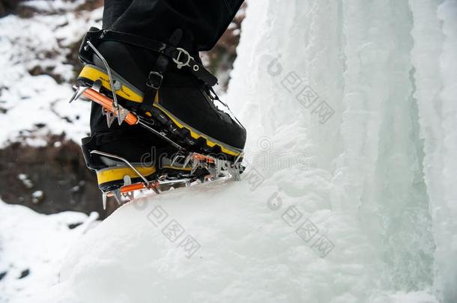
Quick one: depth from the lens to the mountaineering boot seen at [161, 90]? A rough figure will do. 75 cm.
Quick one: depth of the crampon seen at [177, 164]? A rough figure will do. 88 cm.
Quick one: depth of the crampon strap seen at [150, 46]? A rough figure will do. 74 cm.
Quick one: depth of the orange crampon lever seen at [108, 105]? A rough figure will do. 73 cm.
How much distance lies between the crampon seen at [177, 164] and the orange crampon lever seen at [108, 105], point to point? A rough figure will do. Around 20 cm.
